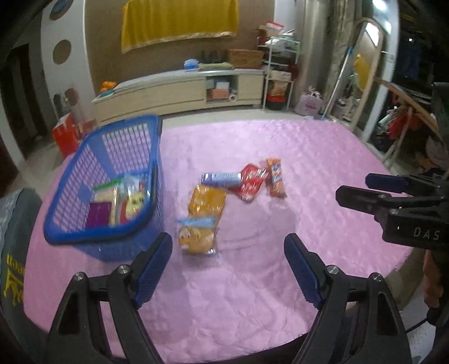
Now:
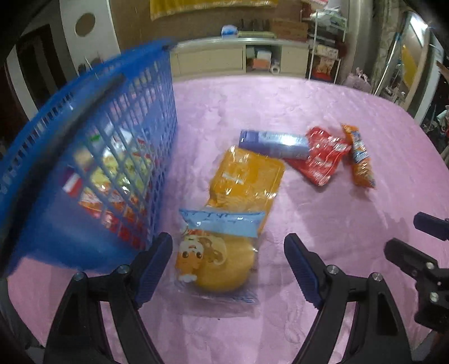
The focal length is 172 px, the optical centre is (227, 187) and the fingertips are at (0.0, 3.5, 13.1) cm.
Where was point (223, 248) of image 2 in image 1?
[199, 233]
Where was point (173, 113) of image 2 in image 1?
[160, 165]
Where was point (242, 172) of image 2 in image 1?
[204, 198]
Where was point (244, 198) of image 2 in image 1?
[206, 211]
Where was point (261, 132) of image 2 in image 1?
[213, 174]
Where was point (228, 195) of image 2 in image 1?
[198, 210]
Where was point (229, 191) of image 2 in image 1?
[198, 209]
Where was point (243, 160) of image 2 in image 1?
[204, 191]
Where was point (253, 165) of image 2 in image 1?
[209, 194]
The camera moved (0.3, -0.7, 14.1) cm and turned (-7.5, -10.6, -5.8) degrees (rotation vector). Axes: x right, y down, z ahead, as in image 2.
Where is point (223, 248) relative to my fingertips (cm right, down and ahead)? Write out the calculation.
Same point in image 1: (199, 233)
Lens distortion: small
Without the rotation = (199, 233) rotated by (7.5, 10.6, 5.8) degrees = (228, 208)
Disparity in y = 208 - 248 = -40 px
Pixels from centre = 208 - 187 = 21 px
Depth = (focal length * move down - pixels from centre * move ahead) / disparity = (172 * (-0.7) - 21 * 14.1) / (-40) = (-120.4 - 296.1) / (-40) = -416.5 / (-40) = 10.4 cm
Right of the camera ~ -0.2 cm
Down from the camera ~ 3.9 cm
Offset = (right, down, depth) - fingertips = (-0.2, 3.9, 10.4) - (0.0, 3.5, 13.1) = (-0.2, 0.4, -2.7) cm
Is that point where the fingertips would close? maybe
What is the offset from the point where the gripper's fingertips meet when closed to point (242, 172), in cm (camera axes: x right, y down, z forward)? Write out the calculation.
Same point in image 1: (204, 198)
Lens distortion: small
Without the rotation = (204, 198) rotated by (7.5, 10.6, 5.8) degrees = (236, 175)
Disparity in x = 236 - 242 = -6 px, too small to triangulate
Depth ~ 15.1 cm
Right of the camera = (x - centre x) * depth / focal length = (242 - 227) * 15.1 / 172 = 1.3 cm
Down from the camera = (y - centre y) * depth / focal length = (172 - 187) * 15.1 / 172 = -1.3 cm
Offset = (right, down, depth) - fingertips = (1.3, -1.3, 15.1) - (0.0, 3.5, 13.1) = (1.3, -4.8, 2.0) cm
Is that point where the fingertips would close? no
